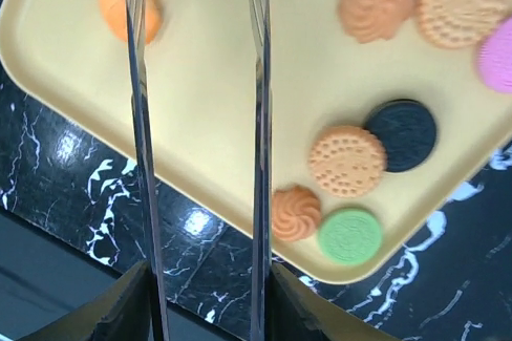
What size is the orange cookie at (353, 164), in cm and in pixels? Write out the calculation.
Actual size ≈ 4.6 cm
Endpoints: (314, 145), (380, 178)
Size in the image = sqrt((380 - 314)^2 + (178 - 145)^2) = 74 px
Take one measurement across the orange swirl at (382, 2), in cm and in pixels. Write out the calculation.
Actual size ≈ 4.0 cm
Endpoints: (340, 2), (413, 2)
Size in the image = 413 - 340 = 73 px
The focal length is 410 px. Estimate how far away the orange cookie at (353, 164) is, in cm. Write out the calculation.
Depth = focal length * actual size / size in the image = 410 * 4.6 / 74 = 25.5 cm
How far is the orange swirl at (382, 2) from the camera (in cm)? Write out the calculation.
Depth = focal length * actual size / size in the image = 410 * 4.0 / 73 = 22.5 cm
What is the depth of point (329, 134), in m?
0.26
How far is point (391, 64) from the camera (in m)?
0.25
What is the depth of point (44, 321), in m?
0.37
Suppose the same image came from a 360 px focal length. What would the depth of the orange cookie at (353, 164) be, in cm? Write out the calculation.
Depth = focal length * actual size / size in the image = 360 * 4.6 / 74 = 22.4 cm
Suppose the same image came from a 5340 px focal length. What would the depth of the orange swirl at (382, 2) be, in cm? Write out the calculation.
Depth = focal length * actual size / size in the image = 5340 * 4.0 / 73 = 292.6 cm
